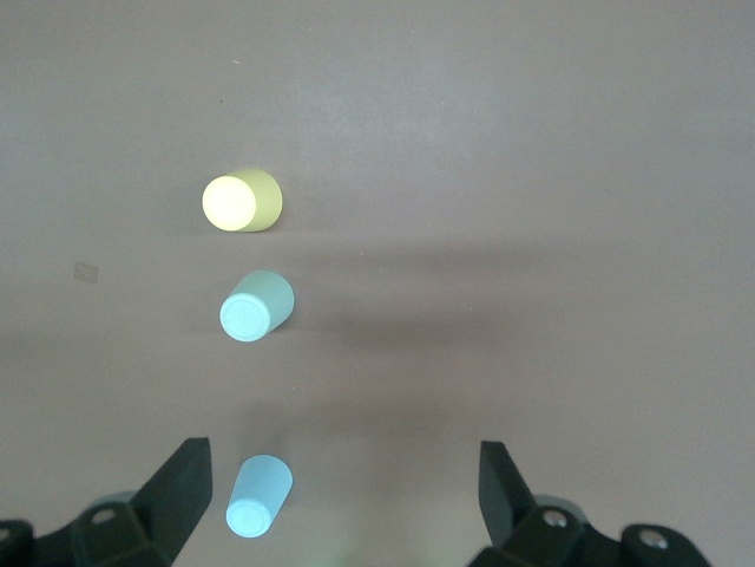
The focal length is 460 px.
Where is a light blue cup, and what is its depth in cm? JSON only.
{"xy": [261, 301], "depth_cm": 50.1}
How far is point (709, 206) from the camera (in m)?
0.542
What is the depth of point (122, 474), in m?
0.648
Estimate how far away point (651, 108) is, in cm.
52.0
